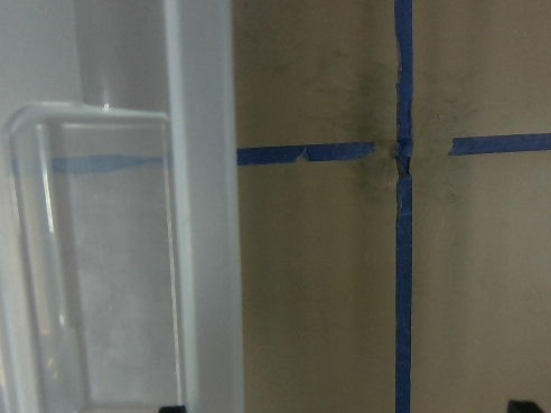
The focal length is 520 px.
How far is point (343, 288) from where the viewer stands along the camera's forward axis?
325 mm

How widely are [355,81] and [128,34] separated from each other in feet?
0.426

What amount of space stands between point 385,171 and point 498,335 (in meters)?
0.135

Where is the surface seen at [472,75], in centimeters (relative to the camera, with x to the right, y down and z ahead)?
(11.5, -7.7, 29.9)

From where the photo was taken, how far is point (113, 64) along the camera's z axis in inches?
11.77

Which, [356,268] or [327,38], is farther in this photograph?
[356,268]

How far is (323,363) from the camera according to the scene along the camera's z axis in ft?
1.101

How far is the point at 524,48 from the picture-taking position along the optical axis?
29.5 centimetres

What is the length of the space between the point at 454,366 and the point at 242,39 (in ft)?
0.808

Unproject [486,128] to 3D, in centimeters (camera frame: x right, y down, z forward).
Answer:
(12.6, -4.7, 30.4)

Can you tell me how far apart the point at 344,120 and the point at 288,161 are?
1.62 inches

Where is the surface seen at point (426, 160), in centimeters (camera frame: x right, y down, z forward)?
(9.1, -2.8, 30.9)

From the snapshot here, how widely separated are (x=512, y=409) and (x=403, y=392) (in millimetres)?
215

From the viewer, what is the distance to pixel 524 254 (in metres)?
0.319

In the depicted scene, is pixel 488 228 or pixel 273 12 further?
pixel 488 228

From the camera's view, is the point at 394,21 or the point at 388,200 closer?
the point at 394,21

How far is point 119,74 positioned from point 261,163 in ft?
0.307

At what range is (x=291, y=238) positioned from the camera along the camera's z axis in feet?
1.049

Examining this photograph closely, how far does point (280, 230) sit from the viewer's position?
319 millimetres

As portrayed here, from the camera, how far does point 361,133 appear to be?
12.07 inches

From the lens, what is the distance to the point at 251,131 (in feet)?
1.009
